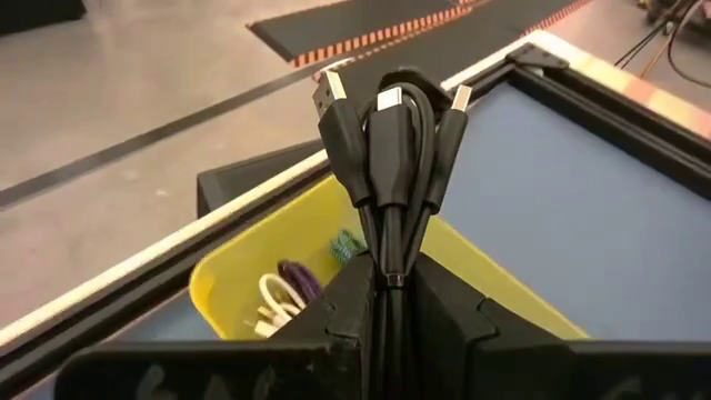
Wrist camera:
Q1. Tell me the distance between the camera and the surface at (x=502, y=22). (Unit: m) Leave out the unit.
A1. 2.440

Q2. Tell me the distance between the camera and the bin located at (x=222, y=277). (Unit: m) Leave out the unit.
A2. 0.193

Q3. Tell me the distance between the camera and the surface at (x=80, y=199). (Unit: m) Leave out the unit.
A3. 1.287

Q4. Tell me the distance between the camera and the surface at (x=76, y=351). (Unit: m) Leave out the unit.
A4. 0.203

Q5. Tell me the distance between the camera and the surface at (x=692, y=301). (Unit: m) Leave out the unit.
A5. 0.274

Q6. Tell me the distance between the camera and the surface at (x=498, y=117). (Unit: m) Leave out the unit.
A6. 0.389

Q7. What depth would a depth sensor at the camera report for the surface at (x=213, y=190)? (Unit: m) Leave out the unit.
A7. 0.696

